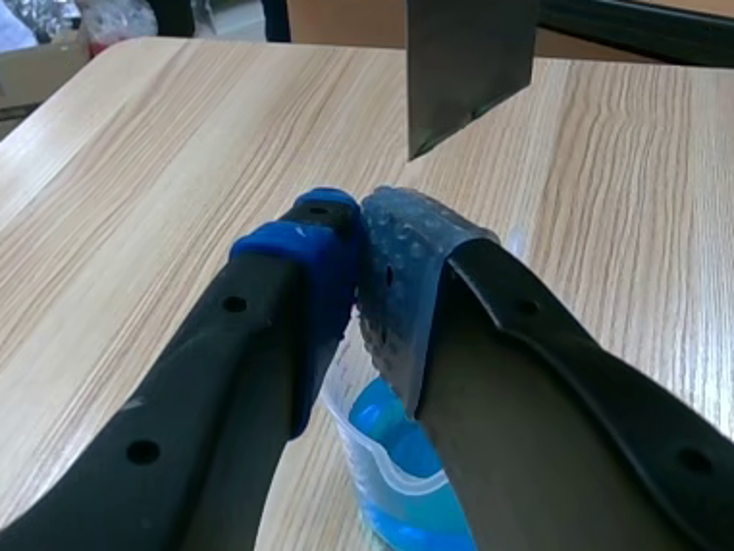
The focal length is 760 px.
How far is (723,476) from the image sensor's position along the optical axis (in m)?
0.069

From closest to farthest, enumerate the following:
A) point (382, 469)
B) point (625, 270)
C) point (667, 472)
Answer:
point (667, 472)
point (382, 469)
point (625, 270)

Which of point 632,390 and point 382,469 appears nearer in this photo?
point 632,390

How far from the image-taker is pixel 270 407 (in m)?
0.093

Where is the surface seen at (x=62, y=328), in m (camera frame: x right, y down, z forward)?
(-0.166, 0.029, 0.402)

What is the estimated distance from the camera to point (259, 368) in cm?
8.6

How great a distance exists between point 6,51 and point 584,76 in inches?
67.53

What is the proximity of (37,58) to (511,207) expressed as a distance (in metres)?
1.752

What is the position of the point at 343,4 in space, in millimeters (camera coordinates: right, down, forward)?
(-27, -307, 843)

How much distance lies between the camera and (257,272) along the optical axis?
9.9 cm

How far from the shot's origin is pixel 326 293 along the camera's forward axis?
4.37 inches

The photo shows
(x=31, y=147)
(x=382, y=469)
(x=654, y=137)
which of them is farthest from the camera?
(x=31, y=147)

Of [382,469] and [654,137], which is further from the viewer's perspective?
[654,137]

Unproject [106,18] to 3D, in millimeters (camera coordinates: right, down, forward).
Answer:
(-723, -717, 2009)

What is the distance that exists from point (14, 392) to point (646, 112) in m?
0.424

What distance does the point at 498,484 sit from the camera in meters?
0.096

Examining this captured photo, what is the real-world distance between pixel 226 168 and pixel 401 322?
408 millimetres

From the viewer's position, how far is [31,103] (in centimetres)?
192.2

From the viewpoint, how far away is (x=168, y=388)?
0.076 m

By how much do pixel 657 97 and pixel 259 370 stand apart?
1.660ft

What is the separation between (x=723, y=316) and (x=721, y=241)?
57 millimetres

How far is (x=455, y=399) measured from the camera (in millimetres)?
104
